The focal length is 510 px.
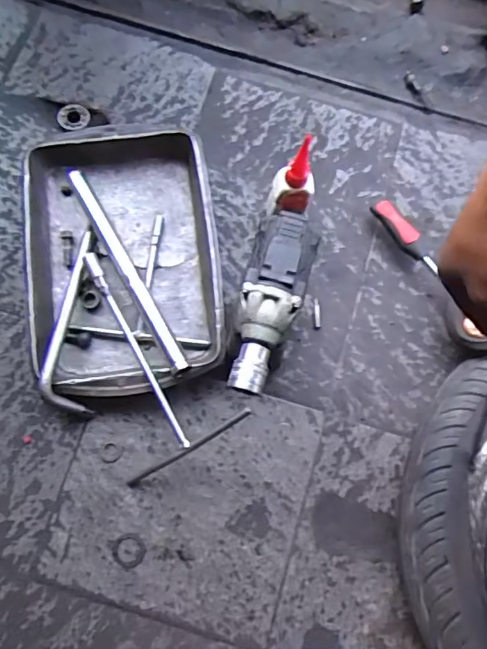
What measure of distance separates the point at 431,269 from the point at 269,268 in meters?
0.345

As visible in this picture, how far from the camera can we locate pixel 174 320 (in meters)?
0.694

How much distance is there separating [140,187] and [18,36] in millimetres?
317

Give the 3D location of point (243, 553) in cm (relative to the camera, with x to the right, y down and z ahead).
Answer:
(0.0, 28.4, 63.1)

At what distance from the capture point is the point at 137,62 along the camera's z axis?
786mm

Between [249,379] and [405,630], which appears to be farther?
[405,630]

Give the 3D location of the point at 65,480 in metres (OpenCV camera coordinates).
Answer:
(-0.224, 0.197, 0.643)

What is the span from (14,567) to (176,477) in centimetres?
21.9

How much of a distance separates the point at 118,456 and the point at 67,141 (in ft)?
1.416

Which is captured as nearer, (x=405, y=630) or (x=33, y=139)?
(x=405, y=630)

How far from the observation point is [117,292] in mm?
699

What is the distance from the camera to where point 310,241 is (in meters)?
0.477

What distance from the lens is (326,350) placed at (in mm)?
693

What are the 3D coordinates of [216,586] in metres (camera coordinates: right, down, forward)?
(-0.033, 0.319, 0.621)

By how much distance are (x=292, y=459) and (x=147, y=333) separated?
0.252 metres

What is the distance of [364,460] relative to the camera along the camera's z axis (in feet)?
2.173

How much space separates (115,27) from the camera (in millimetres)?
807

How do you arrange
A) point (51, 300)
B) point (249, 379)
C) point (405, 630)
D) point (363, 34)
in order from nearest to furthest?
point (249, 379) → point (405, 630) → point (51, 300) → point (363, 34)

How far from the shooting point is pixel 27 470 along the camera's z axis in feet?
2.119

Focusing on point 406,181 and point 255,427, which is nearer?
point 255,427

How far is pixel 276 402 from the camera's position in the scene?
67.4 cm

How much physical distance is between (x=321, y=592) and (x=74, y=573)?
0.301 meters

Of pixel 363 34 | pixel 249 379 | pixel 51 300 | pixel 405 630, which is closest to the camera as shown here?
pixel 249 379
